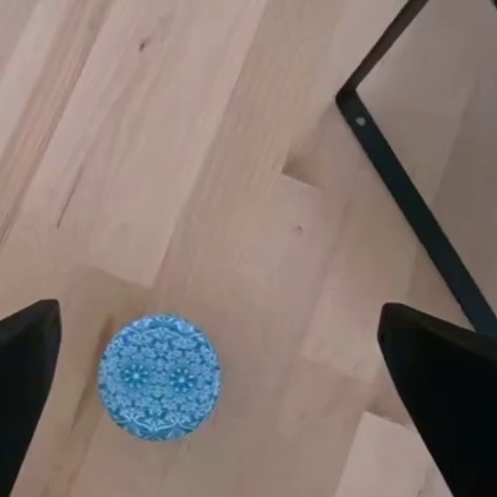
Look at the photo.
(1) Can you tell me the distance from the gripper's fingers to the squat round candle stick holder at (x=159, y=365)?
A. 6.1 cm
B. 25.2 cm
C. 12.4 cm
D. 3.0 cm
Solution: C. 12.4 cm
